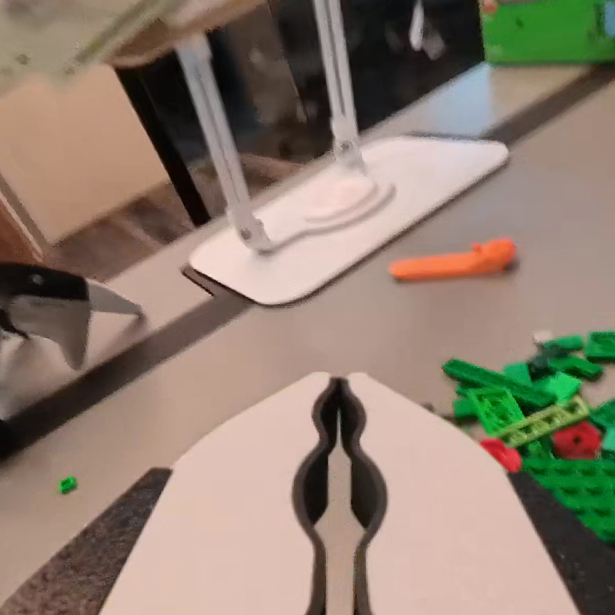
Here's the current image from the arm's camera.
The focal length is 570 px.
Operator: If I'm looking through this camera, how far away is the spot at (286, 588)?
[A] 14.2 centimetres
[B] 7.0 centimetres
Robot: [B]
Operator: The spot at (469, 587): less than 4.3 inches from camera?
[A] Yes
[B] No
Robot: [A]
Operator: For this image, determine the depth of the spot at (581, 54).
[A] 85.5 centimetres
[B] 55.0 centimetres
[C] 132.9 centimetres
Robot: [B]
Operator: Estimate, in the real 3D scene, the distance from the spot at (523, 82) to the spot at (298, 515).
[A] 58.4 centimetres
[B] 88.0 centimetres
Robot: [A]
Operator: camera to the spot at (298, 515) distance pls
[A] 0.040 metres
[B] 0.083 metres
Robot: [B]
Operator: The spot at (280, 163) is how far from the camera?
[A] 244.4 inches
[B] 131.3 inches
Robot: [B]
